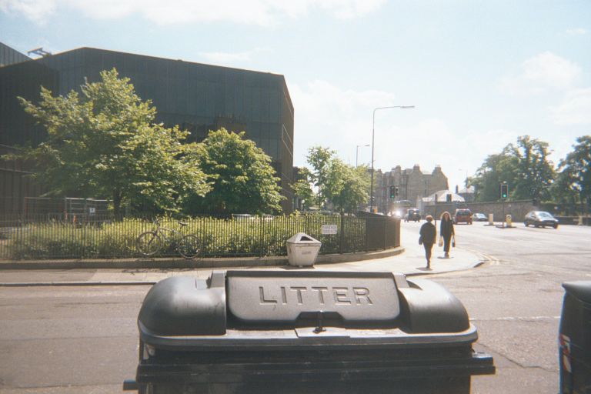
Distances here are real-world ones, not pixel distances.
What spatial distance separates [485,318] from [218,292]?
647cm

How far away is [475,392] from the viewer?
4.26m

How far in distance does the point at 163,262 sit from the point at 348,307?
12730 mm

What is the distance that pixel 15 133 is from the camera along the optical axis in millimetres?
44500

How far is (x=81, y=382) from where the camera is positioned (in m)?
4.34

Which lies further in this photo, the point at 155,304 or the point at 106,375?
the point at 106,375

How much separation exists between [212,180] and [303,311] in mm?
28286

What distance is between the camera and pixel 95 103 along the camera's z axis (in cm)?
2141

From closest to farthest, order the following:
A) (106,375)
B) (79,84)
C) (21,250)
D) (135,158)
(106,375), (21,250), (135,158), (79,84)

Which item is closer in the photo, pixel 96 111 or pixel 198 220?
pixel 198 220

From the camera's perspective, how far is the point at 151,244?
1454cm

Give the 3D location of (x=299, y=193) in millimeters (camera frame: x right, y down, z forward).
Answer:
(485, -397, 50188)

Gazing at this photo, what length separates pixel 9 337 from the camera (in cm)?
595

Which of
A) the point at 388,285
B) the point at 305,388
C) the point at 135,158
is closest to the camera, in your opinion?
the point at 305,388

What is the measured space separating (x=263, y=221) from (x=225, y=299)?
13.5m

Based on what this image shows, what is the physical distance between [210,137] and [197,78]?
56.5 ft

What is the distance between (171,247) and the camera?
15.0 m

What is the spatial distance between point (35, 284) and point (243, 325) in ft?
35.2

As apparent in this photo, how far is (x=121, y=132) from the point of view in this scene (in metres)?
18.5

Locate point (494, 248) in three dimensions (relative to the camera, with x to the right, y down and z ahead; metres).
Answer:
(10.65, 2.74, 23.45)

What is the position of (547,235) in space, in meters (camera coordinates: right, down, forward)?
(18.30, 2.77, 31.80)

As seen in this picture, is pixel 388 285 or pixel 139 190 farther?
pixel 139 190

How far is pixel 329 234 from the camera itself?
16.8 metres
